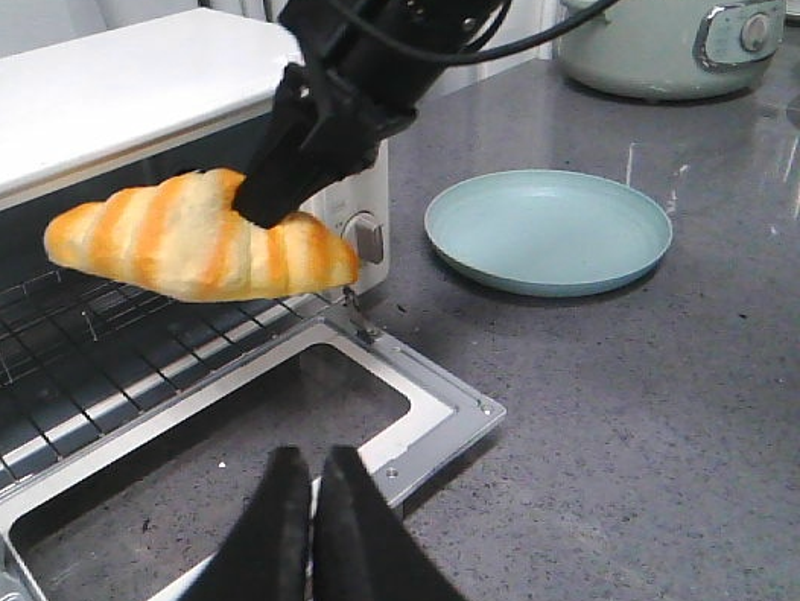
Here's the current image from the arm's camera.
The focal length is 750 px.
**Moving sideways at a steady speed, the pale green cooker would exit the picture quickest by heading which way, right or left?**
right

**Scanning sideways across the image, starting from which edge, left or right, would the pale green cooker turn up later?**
left

